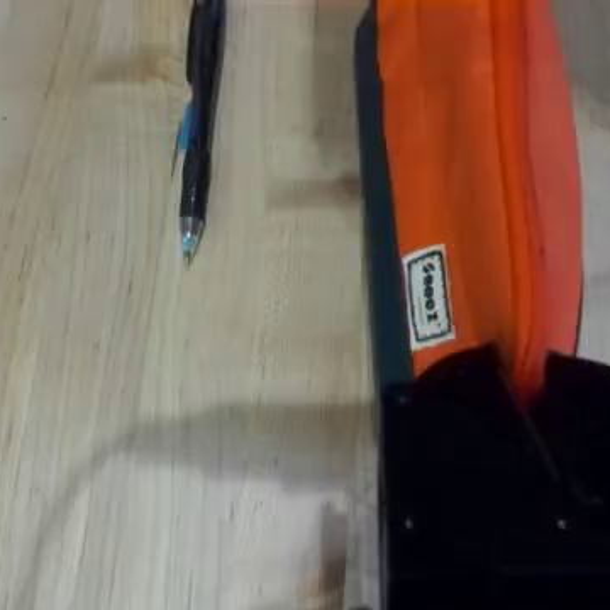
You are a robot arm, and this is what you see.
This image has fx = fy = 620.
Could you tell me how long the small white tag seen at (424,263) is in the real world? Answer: Probably 0.036 m.
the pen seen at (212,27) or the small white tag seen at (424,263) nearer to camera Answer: The small white tag sits closer.
